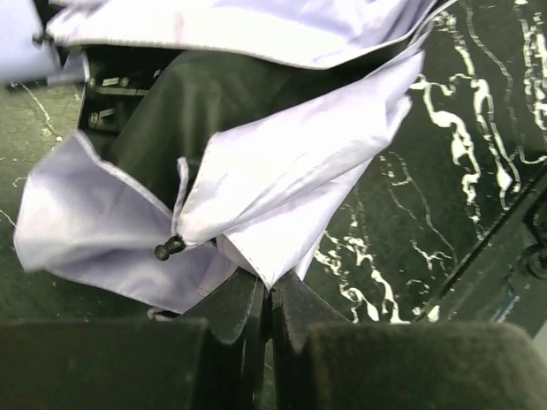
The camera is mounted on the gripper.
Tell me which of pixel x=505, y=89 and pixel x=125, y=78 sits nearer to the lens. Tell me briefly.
pixel x=125, y=78
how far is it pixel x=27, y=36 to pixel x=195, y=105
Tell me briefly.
The distance is about 78 mm.
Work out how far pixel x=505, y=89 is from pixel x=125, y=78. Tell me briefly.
295 mm
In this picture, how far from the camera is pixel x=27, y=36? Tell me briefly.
The depth is 141 mm.
